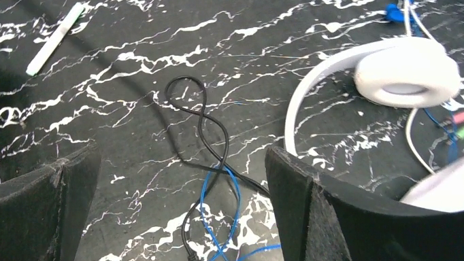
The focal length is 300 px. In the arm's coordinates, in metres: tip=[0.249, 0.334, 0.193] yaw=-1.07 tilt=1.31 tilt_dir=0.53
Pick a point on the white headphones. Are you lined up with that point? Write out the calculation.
White headphones: at (407, 76)
Where the gripper would land if it went straight down: (203, 204)
Offset right in the image ≈ 0.198 m
Offset up in the image ≈ 0.101 m
Image right, in the arm's axes = (cos(yaw), sin(yaw)) = (cos(-1.07), sin(-1.07)) = (0.480, -0.877)
Image up, in the arm's axes = (-sin(yaw), cos(yaw)) = (0.877, 0.480)
Move = offset right · image right + offset up · image up = 0.198 · (0.480, -0.877) + 0.101 · (0.877, 0.480) = (0.184, -0.125) m
Goal = tip + move = (0.249, 0.334) + (0.184, -0.125) = (0.433, 0.209) m
Length of the move = √(0.184² + (-0.125)²) = 0.222 m
Lined up (within 0.02 m)? 0.222 ≥ 0.02, so no
